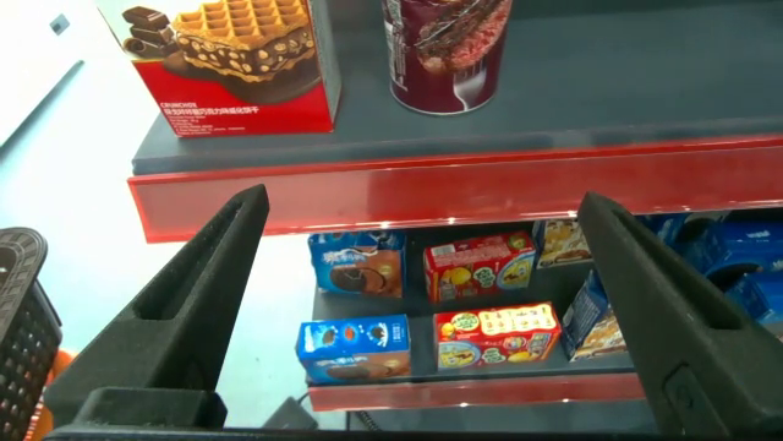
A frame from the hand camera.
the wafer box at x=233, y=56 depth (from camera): 18 cm
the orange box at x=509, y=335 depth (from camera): 46 cm
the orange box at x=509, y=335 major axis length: 15 cm
